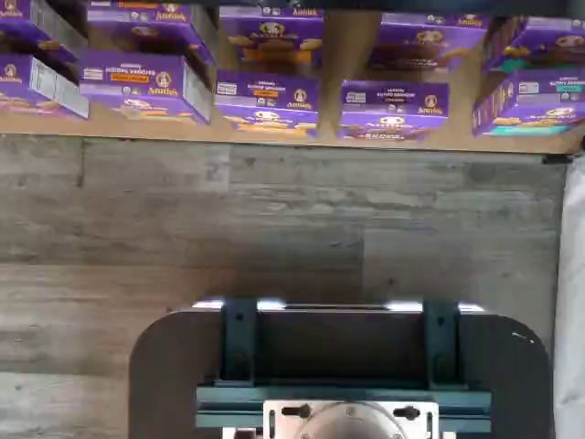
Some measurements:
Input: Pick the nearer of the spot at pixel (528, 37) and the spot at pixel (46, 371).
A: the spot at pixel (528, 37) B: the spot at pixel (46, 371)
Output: A
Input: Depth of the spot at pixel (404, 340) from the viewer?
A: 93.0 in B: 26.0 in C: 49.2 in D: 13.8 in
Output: B
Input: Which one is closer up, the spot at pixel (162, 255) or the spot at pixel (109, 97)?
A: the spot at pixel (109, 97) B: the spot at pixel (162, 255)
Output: A
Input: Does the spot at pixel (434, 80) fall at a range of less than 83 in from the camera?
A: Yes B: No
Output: A
